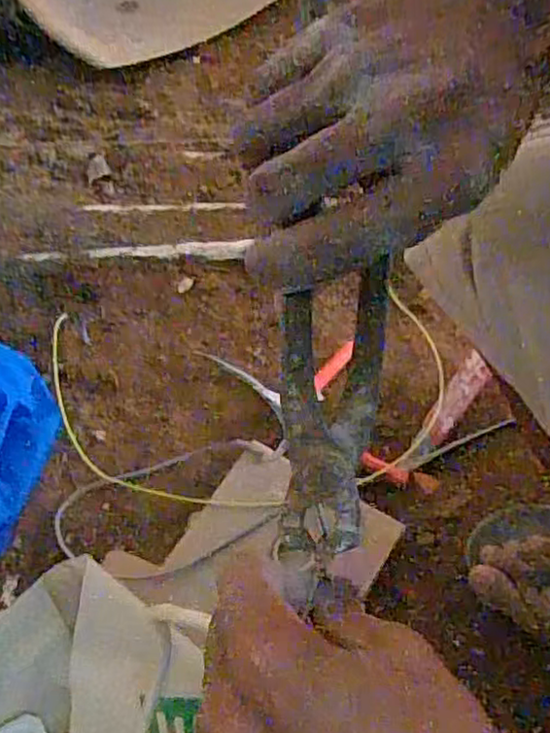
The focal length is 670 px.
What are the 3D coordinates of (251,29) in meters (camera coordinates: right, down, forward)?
(-0.041, -0.498, 1.103)

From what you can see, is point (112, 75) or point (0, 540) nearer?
point (0, 540)

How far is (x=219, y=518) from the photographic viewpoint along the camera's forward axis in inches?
24.62

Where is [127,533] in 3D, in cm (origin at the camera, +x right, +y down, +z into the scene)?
(-14.4, 16.3, 63.2)

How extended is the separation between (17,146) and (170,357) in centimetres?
40.9

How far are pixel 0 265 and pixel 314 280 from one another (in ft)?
1.229

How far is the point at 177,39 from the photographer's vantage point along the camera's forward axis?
146.9 centimetres

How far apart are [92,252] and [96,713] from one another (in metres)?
0.543

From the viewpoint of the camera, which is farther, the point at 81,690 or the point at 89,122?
the point at 89,122

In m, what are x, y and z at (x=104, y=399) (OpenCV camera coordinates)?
(-0.192, 0.038, 0.743)

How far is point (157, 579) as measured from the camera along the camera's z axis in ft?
1.946

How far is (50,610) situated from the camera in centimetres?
50.9

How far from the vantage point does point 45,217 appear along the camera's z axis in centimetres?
86.3

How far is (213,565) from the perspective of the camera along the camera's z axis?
0.592 meters

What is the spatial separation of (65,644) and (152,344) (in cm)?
37.1

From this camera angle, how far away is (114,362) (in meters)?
0.772

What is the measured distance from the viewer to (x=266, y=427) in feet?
2.293

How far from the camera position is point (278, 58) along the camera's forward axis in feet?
3.497

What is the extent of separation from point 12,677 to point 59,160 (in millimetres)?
694

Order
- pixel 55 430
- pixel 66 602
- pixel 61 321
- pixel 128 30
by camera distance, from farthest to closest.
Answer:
pixel 128 30 > pixel 61 321 > pixel 55 430 > pixel 66 602

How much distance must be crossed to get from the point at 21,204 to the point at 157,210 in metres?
0.173

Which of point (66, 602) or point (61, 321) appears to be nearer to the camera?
point (66, 602)

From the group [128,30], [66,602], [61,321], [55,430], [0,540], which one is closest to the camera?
[66,602]
